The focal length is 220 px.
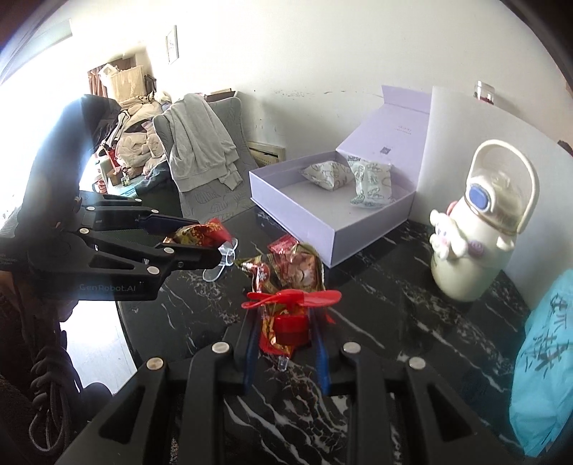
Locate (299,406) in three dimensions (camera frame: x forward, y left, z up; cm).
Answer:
(15.7, -1.3, -14.0)

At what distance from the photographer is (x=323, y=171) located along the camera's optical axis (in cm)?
40.0

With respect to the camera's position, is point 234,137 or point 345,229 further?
point 234,137

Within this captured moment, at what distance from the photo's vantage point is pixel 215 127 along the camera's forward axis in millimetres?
831

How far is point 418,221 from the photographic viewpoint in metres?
0.341

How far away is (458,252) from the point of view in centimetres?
16.4

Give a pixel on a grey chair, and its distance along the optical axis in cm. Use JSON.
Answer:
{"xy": [209, 202], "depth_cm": 86.4}

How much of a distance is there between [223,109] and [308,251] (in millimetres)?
941

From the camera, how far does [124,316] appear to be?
227 mm

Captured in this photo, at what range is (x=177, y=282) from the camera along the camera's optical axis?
0.888 feet

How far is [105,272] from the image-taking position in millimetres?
81

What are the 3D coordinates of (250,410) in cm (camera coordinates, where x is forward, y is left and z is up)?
(15.5, 3.1, -14.5)

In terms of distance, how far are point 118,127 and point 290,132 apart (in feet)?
6.278

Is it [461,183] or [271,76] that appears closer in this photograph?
[461,183]

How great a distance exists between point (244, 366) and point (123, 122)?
2.491 m

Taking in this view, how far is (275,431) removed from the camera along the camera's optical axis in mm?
139

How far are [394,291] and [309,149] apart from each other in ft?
2.498

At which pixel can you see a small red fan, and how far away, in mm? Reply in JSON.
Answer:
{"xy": [292, 297], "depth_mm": 107}

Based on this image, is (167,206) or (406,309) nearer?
(406,309)
